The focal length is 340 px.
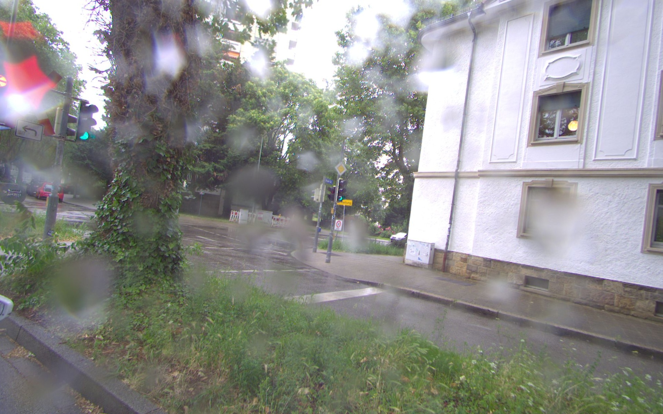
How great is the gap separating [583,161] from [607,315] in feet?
14.2

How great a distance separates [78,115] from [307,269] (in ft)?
22.9

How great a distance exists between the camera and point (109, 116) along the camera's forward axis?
33083 mm

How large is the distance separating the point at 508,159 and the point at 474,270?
3.96m

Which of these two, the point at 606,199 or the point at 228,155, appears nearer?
the point at 606,199

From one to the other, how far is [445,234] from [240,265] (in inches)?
324

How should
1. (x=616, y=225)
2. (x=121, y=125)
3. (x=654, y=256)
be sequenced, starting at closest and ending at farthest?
(x=654, y=256) → (x=616, y=225) → (x=121, y=125)

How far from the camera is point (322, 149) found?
1406 inches

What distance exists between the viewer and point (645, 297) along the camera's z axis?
8943 mm

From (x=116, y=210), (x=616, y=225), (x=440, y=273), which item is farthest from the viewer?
(x=116, y=210)

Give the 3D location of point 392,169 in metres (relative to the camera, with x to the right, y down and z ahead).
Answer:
(4.32, -3.28, 24.85)

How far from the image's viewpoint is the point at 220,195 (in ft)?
154

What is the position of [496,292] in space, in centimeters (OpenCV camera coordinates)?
(488, 220, 1022)

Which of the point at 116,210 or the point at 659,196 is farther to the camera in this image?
the point at 116,210

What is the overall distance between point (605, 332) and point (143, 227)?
347 inches

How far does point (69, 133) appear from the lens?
22.5ft

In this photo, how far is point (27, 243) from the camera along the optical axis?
792cm

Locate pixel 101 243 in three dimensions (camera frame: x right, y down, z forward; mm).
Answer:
(-6482, 725, 9518)

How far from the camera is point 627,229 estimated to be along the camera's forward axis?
9.45 m

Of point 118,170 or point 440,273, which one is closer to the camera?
point 440,273

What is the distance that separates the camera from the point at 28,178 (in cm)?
6754

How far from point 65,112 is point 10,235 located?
3.60 metres

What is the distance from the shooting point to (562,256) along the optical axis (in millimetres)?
10494
